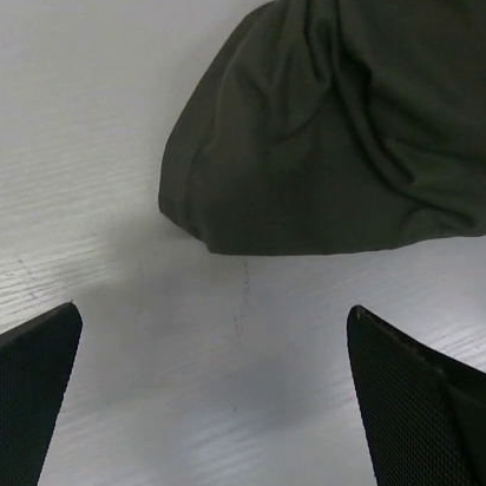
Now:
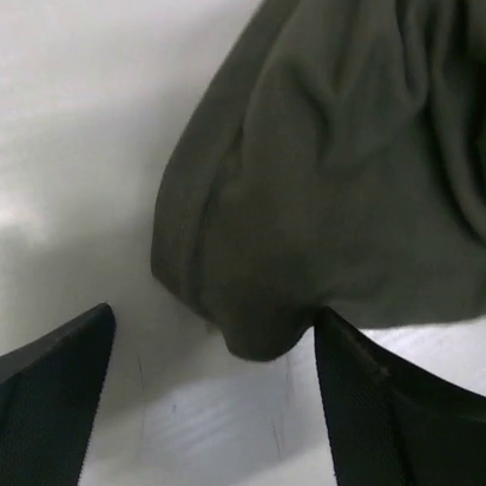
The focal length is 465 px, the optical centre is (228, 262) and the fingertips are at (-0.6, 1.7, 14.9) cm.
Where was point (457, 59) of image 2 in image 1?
[344, 57]
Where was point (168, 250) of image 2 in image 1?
[169, 189]
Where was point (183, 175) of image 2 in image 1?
[179, 141]
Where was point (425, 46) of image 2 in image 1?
[325, 50]
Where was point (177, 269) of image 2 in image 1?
[175, 201]
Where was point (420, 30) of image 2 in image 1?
[320, 41]
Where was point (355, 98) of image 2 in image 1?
[283, 84]
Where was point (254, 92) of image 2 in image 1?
[217, 91]
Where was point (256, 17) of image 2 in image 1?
[226, 46]
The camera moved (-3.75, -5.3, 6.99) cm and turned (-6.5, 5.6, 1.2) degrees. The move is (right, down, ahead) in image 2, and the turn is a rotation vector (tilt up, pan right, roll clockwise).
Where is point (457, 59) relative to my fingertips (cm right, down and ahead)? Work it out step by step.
In image 1: (344, 57)
Lens distortion: small
With the camera's turn undone = (344, 57) rotated by (6.5, -5.6, -1.2) degrees = (297, -7)
Parallax in x = 297 - 457 = -160 px
Pixels from centre = 297 - 228 = 69 px
Depth = (focal length * move right - pixels from centre * move ahead) / parallax = (465 * (-3.75) - 69 * 6.99) / (-160) = (-1743.75 - 482.31) / (-160) = -2226.06 / (-160) = 13.9 cm
Right of the camera = (x - centre x) * depth / focal length = (457 - 228) * 13.9 / 465 = 6.8 cm
Down from the camera = (y - centre y) * depth / focal length = (59 - 262) * 13.9 / 465 = -6.1 cm
Offset = (right, down, depth) - fingertips = (6.8, -6.1, 13.9) - (-0.6, 1.7, 14.9) = (7.4, -7.8, -1.0) cm
If I closed now, would that point be between the fingertips? no
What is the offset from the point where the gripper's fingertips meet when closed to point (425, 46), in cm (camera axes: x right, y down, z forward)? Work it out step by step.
In image 1: (325, 50)
Lens distortion: small
With the camera's turn undone = (325, 50) rotated by (6.5, -5.6, -1.2) degrees = (278, -15)
Parallax in x = 278 - 425 = -147 px
Pixels from centre = 278 - 228 = 50 px
Depth = (focal length * move right - pixels from centre * move ahead) / parallax = (465 * (-3.75) - 50 * 6.99) / (-147) = (-1743.75 - 349.5) / (-147) = -2093.25 / (-147) = 14.2 cm
Right of the camera = (x - centre x) * depth / focal length = (425 - 228) * 14.2 / 465 = 6.0 cm
Down from the camera = (y - centre y) * depth / focal length = (46 - 262) * 14.2 / 465 = -6.6 cm
Offset = (right, down, depth) - fingertips = (6.0, -6.6, 14.2) - (-0.6, 1.7, 14.9) = (6.6, -8.3, -0.7) cm
If I closed now, would that point be between the fingertips? no
